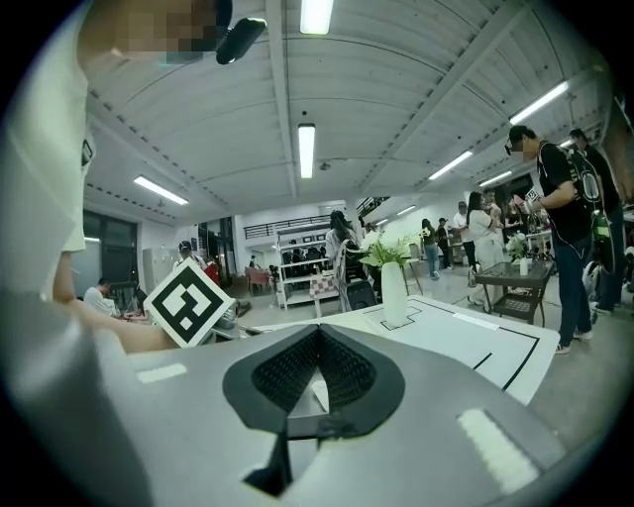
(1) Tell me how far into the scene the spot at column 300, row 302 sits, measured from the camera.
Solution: 128.8 inches
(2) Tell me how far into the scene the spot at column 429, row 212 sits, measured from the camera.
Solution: 164.7 inches
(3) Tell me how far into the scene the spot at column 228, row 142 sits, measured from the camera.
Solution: 65.9 inches
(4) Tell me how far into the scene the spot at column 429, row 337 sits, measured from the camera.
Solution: 12.1 inches
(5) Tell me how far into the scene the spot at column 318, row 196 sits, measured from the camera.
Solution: 150.1 inches
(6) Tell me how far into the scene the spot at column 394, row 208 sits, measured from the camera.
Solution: 179.6 inches
